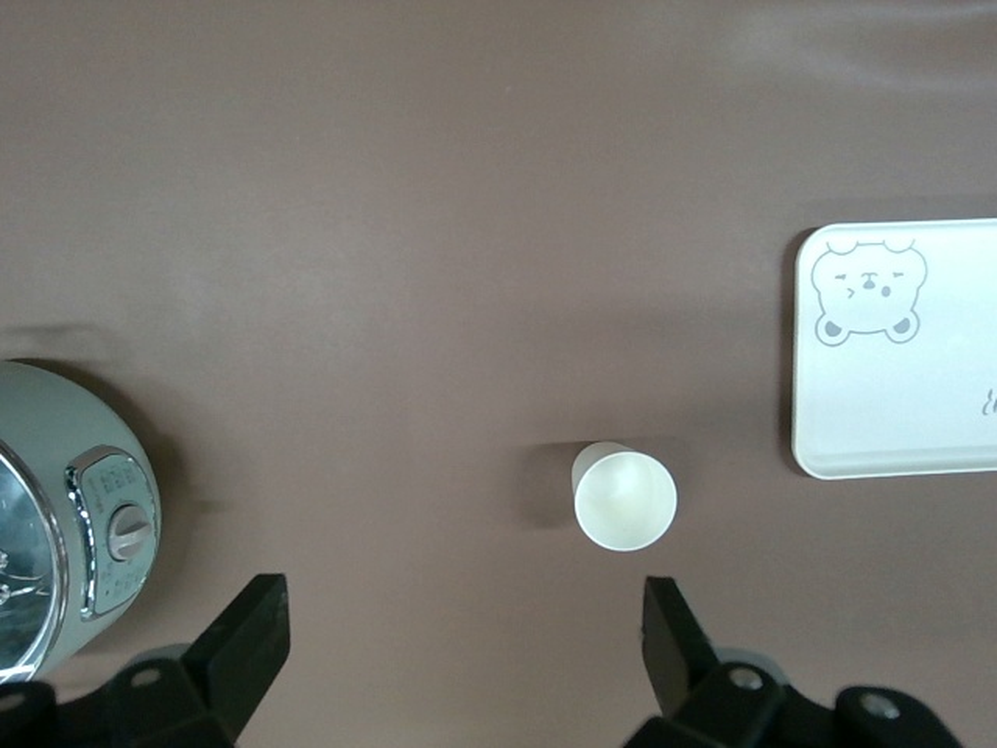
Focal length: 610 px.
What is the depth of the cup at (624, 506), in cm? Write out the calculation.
Actual span ≈ 8.0 cm
Endpoints: (624, 446), (624, 550)
Apparent span = 550 - 446 = 104 px
Depth = focal length × actual span / apparent span = 610 × 8.0 / 104 = 46.9 cm
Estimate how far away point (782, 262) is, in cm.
51.7
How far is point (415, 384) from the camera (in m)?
0.52
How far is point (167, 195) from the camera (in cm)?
49.2
